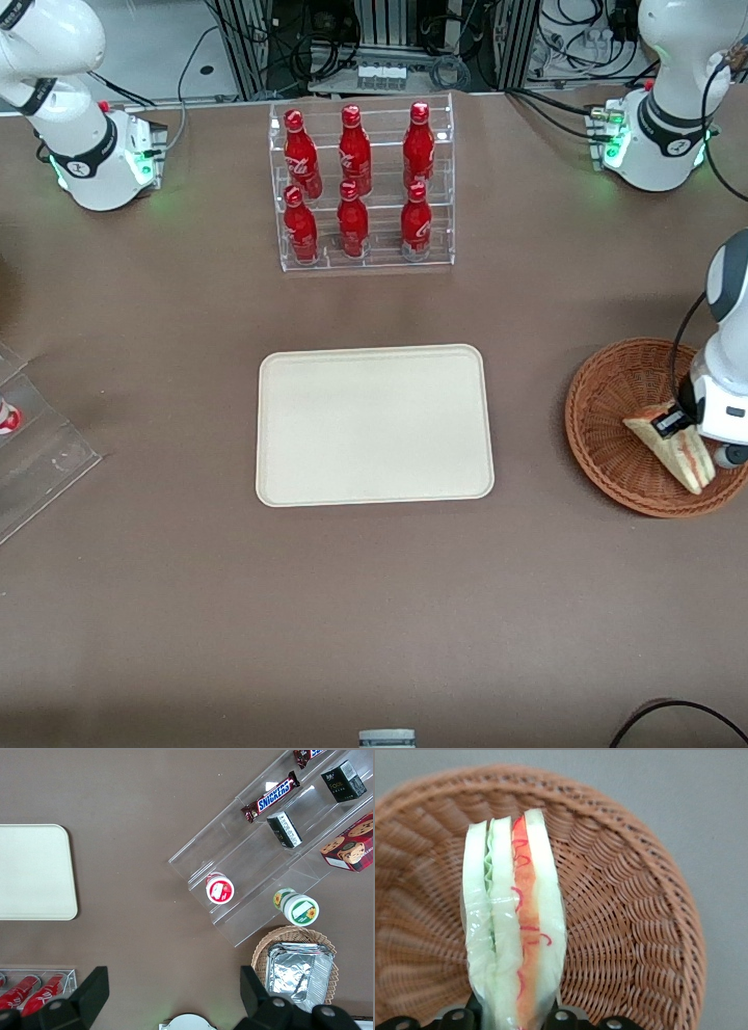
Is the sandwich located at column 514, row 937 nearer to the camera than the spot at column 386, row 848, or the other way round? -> The sandwich located at column 514, row 937
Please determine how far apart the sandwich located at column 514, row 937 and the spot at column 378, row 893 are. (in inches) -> 6.2 inches
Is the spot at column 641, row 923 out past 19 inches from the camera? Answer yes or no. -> No
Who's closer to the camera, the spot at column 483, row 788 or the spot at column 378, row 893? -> The spot at column 483, row 788
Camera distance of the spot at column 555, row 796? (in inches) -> 7.8 inches
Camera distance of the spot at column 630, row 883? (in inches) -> 9.2 inches
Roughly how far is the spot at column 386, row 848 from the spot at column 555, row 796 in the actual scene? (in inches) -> 4.9 inches
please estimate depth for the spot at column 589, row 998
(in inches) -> 10.2 inches
